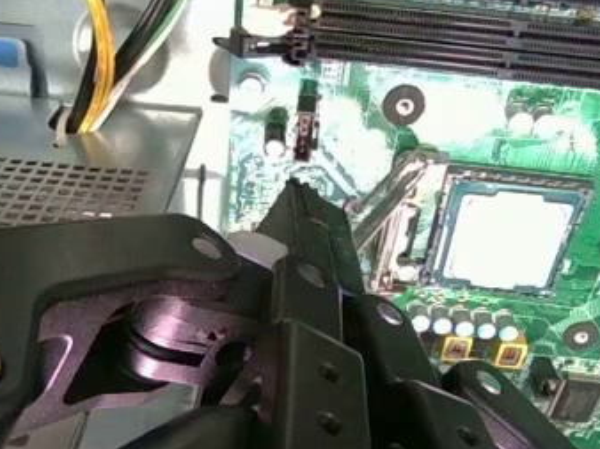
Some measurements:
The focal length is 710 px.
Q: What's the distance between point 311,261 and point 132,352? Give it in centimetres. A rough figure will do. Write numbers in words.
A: Four centimetres
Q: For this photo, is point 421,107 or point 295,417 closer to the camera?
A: Point 295,417
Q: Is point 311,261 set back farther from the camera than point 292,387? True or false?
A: True
